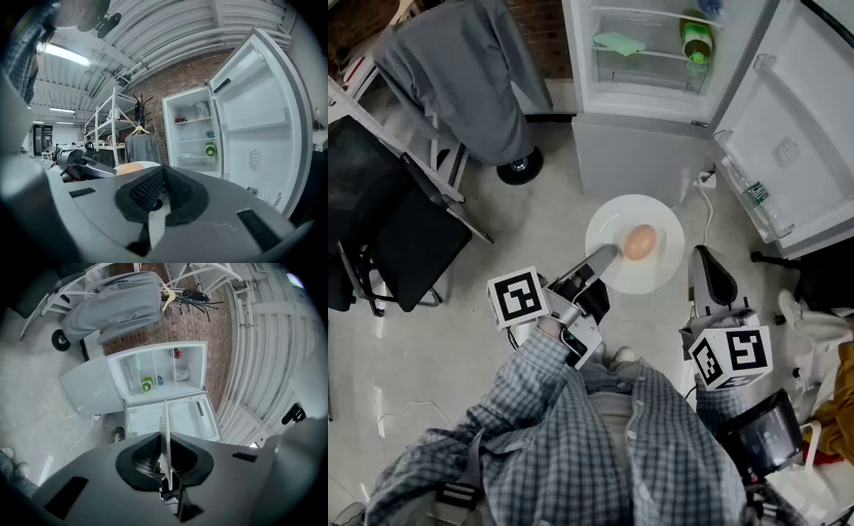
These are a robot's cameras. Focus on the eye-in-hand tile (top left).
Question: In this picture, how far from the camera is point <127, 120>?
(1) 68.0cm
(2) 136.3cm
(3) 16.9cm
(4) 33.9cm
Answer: (2)

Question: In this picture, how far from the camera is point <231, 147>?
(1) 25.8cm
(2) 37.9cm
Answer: (2)

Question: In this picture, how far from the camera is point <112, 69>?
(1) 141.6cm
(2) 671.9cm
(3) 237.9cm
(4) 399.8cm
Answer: (1)

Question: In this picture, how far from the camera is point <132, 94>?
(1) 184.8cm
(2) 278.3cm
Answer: (1)

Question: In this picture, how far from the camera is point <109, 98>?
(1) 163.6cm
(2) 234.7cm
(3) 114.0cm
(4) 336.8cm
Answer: (3)

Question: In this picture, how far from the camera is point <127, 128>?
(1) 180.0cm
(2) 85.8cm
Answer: (1)

